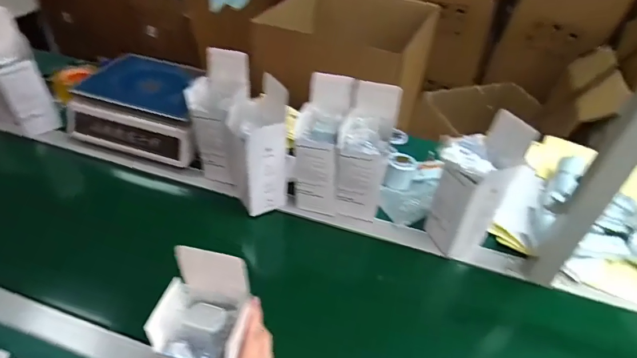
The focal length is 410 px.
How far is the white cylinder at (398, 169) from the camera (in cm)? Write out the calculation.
Opposite edges: (405, 154), (396, 190)
True size ≈ 7.3 cm
Apparent size = √((405 - 396)² + (190 - 154)²) = 37 px
Depth = focal length × true size / apparent size = 410 × 7.3 / 37 = 80.9 cm
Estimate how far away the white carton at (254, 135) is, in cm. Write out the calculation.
Opposite edges: (264, 73), (261, 214)
True size ≈ 24.5 cm
Apparent size = √((264 - 261)² + (214 - 73)²) = 141 px
Depth = focal length × true size / apparent size = 410 × 24.5 / 141 = 71.2 cm
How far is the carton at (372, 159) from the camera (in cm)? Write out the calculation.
Opposite edges: (377, 83), (347, 216)
True size ≈ 23.5 cm
Apparent size = √((377 - 347)² + (216 - 83)²) = 136 px
Depth = focal length × true size / apparent size = 410 × 23.5 / 136 = 70.8 cm
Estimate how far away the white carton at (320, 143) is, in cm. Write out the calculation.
Opposite edges: (328, 73), (308, 211)
True size ≈ 24.2 cm
Apparent size = √((328 - 308)² + (211 - 73)²) = 139 px
Depth = focal length × true size / apparent size = 410 × 24.2 / 139 = 71.4 cm
